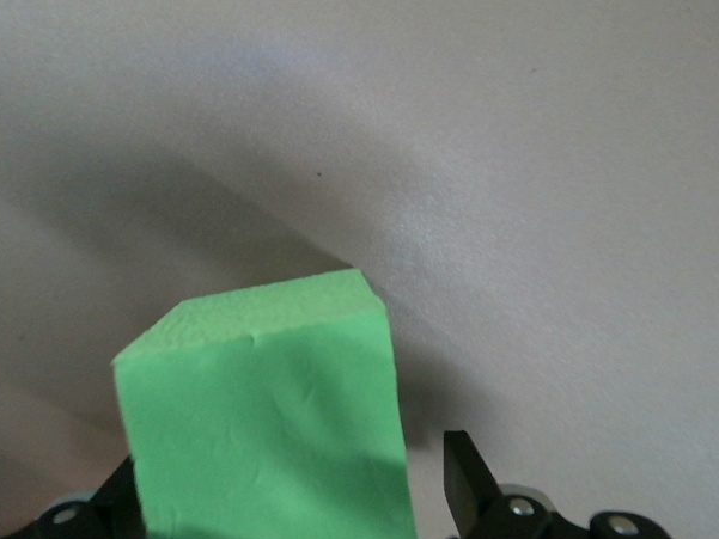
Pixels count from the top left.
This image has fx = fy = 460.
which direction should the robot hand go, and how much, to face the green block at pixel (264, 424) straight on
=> 0.2 inches left / 1.4 inches up.
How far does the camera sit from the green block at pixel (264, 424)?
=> About 3.8 inches.
